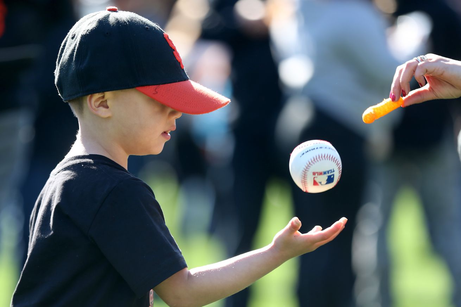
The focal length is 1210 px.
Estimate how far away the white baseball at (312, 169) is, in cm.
528.1
